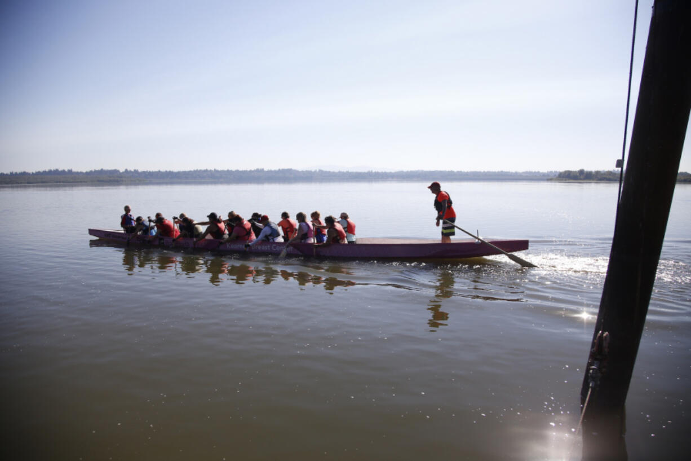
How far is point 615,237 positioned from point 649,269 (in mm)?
342

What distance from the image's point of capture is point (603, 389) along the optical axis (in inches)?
144

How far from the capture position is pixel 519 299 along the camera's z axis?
8.04 meters

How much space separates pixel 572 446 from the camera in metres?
3.75

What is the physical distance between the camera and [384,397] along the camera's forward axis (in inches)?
181

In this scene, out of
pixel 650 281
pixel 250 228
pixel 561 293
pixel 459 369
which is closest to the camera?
pixel 650 281

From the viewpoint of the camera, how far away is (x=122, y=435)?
4098 mm

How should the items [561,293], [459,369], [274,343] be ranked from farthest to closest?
1. [561,293]
2. [274,343]
3. [459,369]

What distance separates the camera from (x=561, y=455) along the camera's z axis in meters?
3.65

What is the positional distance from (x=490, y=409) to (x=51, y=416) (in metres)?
4.66

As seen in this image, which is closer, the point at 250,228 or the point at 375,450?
the point at 375,450

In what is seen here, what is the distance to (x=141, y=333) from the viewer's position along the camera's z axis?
6562 millimetres

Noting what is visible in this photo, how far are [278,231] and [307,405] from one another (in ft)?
30.1

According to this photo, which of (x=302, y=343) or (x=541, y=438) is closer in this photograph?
(x=541, y=438)

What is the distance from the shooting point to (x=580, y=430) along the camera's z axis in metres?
3.92

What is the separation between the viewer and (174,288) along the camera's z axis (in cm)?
941

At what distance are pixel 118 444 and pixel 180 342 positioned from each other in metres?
2.25

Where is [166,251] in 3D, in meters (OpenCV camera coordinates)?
(-6.16, 0.74, 14.30)

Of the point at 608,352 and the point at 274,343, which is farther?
the point at 274,343

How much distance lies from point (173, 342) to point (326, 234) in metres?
7.35

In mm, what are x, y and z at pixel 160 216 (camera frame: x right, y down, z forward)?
(-6680, -508, 14992)

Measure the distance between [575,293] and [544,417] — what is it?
4.81 m

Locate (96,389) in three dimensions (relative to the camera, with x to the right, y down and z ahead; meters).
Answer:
(-2.97, 1.88, 4.94)
